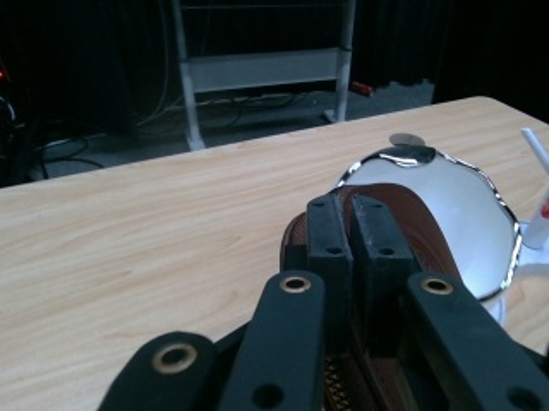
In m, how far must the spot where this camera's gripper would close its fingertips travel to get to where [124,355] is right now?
0.220

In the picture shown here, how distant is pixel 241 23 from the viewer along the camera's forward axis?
5.213 feet

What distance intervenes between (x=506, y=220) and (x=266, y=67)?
1627 millimetres

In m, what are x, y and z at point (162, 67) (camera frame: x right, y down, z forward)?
(-0.524, -0.652, 1.804)

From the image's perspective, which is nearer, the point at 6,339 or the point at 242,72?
the point at 6,339

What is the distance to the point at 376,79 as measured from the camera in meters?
2.367

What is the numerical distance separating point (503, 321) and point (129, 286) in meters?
0.299

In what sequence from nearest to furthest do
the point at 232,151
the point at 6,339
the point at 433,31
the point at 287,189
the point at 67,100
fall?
the point at 6,339 < the point at 287,189 < the point at 232,151 < the point at 67,100 < the point at 433,31

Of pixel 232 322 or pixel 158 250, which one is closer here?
pixel 232 322

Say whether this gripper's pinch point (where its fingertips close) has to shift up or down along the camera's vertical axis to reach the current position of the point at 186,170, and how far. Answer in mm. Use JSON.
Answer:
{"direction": "up", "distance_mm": 49}

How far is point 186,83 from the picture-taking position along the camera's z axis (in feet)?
5.235

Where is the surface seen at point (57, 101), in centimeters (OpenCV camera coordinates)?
(-93.7, -45.2, 169.9)

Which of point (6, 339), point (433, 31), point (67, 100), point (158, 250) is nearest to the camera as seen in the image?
point (6, 339)

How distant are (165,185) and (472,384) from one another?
40.9 cm

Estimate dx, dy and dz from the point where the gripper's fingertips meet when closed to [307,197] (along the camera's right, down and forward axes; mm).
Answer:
(18, -16, 295)

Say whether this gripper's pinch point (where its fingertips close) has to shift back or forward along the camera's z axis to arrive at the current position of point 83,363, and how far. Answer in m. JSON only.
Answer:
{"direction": "forward", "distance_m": 0.150}

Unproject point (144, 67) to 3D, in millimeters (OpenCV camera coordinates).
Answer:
(-593, -639, 1774)

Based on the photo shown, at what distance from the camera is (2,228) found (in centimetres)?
37.2

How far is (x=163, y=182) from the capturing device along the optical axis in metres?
0.432

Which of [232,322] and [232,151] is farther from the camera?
[232,151]

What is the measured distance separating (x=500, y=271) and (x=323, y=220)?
19.4cm

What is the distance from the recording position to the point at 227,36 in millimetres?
1606

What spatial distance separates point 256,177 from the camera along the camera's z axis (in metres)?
0.437

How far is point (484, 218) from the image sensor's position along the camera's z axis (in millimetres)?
258

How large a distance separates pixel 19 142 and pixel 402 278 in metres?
1.847

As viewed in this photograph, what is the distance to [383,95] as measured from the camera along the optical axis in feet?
7.937

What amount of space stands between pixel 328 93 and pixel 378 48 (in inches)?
15.68
